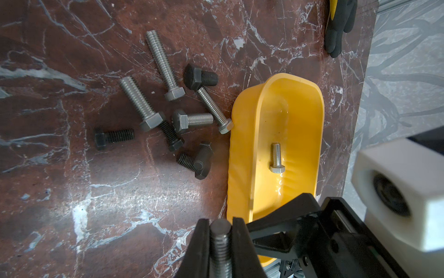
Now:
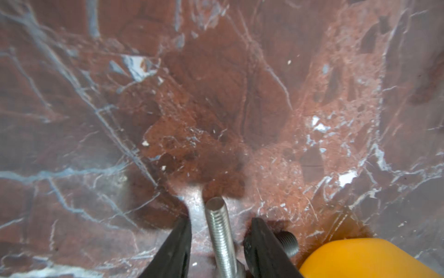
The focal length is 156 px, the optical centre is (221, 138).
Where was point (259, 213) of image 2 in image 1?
[187, 57]
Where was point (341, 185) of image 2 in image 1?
[237, 47]
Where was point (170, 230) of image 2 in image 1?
[127, 56]
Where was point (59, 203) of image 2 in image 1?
[45, 15]
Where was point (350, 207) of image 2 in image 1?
[251, 68]
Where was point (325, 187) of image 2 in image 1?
[226, 46]
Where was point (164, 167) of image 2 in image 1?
[113, 5]
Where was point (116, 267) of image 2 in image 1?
[94, 81]
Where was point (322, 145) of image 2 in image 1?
[213, 13]
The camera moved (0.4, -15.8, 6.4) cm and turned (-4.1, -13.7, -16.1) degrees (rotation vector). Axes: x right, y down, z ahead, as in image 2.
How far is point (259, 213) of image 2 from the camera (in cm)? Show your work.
In image 1: (187, 57)
Lens distortion: small, but non-square pixels can throw off triangulation
Estimated depth ≈ 11.7 cm
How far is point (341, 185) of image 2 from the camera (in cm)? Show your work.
In image 1: (237, 47)
Lens distortion: small, but non-square pixels can throw off triangulation
Estimated depth ≈ 13.7 cm
